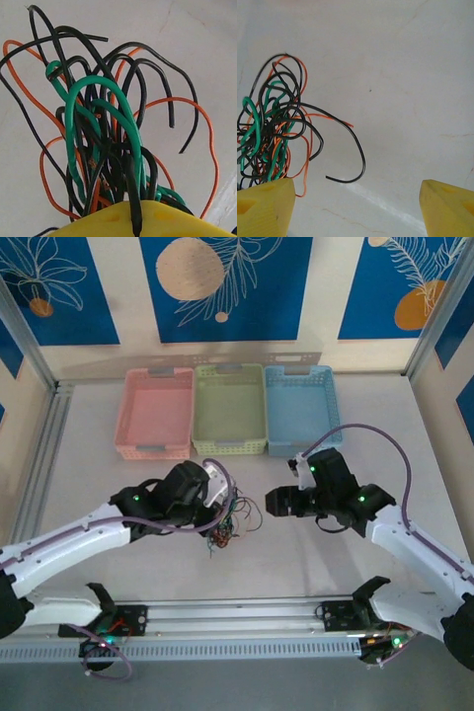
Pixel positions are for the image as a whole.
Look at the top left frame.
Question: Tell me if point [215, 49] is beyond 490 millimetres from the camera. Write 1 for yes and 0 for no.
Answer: 0

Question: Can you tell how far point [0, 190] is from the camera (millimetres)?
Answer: 234 millimetres from the camera.

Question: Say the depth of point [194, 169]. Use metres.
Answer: Looks like 0.252 metres.

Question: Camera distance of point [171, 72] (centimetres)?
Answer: Somewhere near 26.6 centimetres.

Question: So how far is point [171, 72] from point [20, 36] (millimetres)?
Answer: roughly 135 millimetres

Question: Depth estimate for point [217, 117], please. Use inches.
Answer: It's roughly 10.4 inches from the lens.

